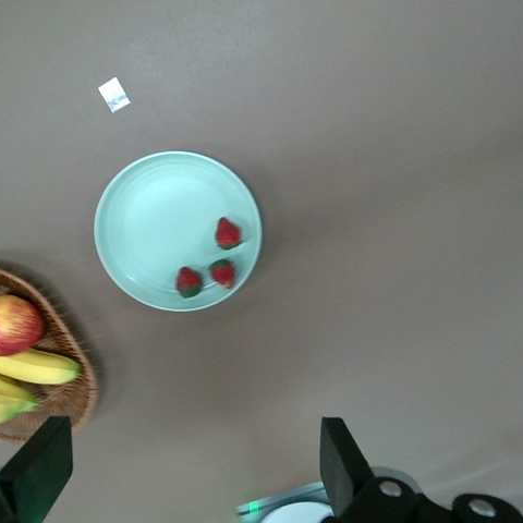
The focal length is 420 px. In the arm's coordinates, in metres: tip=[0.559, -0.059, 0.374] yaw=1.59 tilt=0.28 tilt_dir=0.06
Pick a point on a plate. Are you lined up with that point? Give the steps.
Plate: pixel (149, 217)
Where the gripper would land: (211, 205)
Error right in the image ~ -0.075 m
Error up in the image ~ -0.012 m
Image right, in the arm's axes = (cos(yaw), sin(yaw)) = (cos(1.59), sin(1.59)) = (-0.019, 1.000)
Image up, in the arm's axes = (-sin(yaw), cos(yaw)) = (-1.000, -0.019)
Move = error right * image right + error up * image up = -0.075 * (-0.019, 1.000) + (-0.012) * (-1.000, -0.019) = (0.013, -0.075) m
New position = tip + move = (0.559, -0.059) + (0.013, -0.075) = (0.572, -0.134) m
Distance to move = sqrt(0.013**2 + (-0.075)**2) = 0.076 m
Lined up (within 0.02 m)? 0.076 >= 0.02, so no
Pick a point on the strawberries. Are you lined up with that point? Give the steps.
Strawberries: pixel (190, 282)
Where the gripper would land: (211, 205)
Error right in the image ~ -0.029 m
Error up in the image ~ -0.089 m
Image right, in the arm's axes = (cos(yaw), sin(yaw)) = (cos(1.59), sin(1.59)) = (-0.019, 1.000)
Image up, in the arm's axes = (-sin(yaw), cos(yaw)) = (-1.000, -0.019)
Move = error right * image right + error up * image up = -0.029 * (-0.019, 1.000) + (-0.089) * (-1.000, -0.019) = (0.090, -0.027) m
New position = tip + move = (0.559, -0.059) + (0.090, -0.027) = (0.649, -0.086) m
Distance to move = sqrt(0.090**2 + (-0.027)**2) = 0.094 m
Lined up (within 0.02 m)? 0.094 >= 0.02, so no
